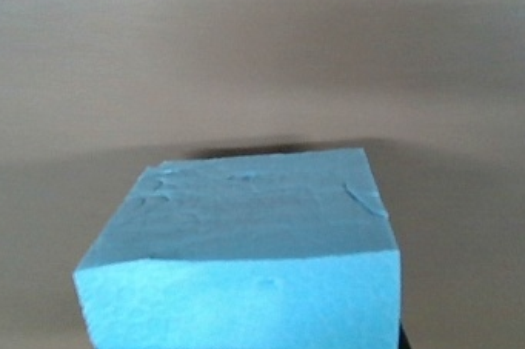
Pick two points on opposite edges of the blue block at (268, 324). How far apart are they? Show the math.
True size ≈ 5.8 cm
Endpoints: (91, 337), (399, 315)
Apparent size = √((399 - 91)² + (337 - 315)²) = 309 px
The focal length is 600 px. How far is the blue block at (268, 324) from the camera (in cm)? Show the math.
Distance = focal length × true size / apparent size = 600 × 5.8 / 309 = 11.3 cm
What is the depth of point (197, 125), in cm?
18.9
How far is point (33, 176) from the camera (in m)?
0.189
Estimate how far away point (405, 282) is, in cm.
20.3
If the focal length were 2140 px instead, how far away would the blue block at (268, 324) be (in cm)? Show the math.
Distance = focal length × true size / apparent size = 2140 × 5.8 / 309 = 40.2 cm
